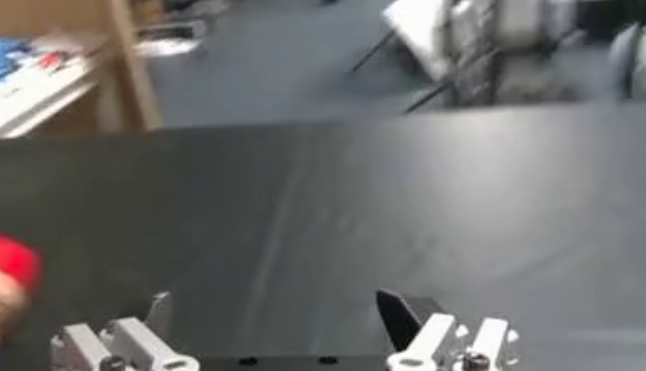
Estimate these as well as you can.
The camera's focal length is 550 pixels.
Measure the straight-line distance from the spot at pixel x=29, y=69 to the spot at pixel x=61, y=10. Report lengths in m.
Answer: Approx. 0.503 meters.
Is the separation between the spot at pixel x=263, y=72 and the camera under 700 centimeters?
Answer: Yes.
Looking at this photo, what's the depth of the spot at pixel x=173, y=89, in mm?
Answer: Approx. 3756 millimeters.
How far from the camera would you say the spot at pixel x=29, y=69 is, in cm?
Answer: Approx. 101.8 centimeters.
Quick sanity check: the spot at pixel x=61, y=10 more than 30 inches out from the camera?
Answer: Yes.
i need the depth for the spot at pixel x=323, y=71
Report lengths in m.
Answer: Approx. 3.685 meters.
